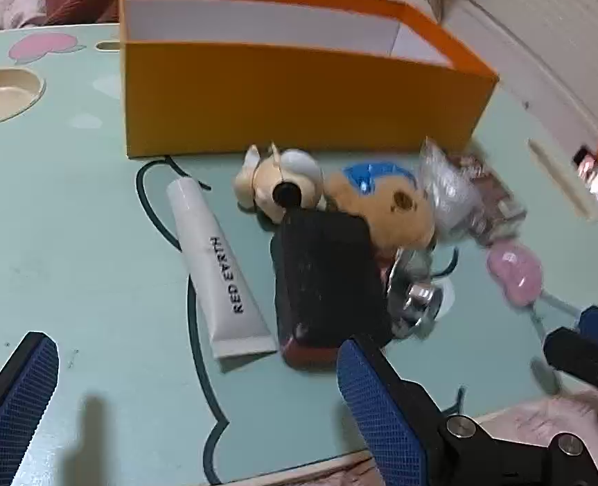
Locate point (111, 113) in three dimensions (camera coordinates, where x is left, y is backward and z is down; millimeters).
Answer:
(111, -231, -79)

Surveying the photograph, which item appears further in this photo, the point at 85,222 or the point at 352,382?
the point at 85,222

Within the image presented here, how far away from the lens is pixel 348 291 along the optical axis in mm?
155

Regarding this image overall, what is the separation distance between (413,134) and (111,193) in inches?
7.50

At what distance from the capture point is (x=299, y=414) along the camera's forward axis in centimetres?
14.9

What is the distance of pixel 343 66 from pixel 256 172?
7.4 cm

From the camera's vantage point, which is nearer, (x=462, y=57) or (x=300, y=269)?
(x=300, y=269)

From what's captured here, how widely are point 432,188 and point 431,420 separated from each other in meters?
0.157

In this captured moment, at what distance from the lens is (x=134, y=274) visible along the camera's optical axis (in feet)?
0.549

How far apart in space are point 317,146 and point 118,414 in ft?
0.593

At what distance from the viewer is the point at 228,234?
19.4cm

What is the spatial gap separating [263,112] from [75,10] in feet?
0.788

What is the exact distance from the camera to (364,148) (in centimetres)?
26.3

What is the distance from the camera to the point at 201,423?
0.448 feet

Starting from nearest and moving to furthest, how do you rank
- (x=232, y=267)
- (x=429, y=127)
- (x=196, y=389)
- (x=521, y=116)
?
(x=196, y=389) → (x=232, y=267) → (x=429, y=127) → (x=521, y=116)

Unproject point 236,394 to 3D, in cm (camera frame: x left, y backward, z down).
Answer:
(2.1, -14.7, 5.5)

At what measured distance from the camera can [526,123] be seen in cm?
38.8

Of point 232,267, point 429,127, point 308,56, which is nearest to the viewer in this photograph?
point 232,267

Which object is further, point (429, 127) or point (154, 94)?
point (429, 127)

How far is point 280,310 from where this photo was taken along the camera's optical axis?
6.34 inches

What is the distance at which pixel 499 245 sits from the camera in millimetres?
226

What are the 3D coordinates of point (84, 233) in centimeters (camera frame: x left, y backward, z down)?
(9.5, -17.3, -0.4)

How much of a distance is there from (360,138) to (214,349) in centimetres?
16.2
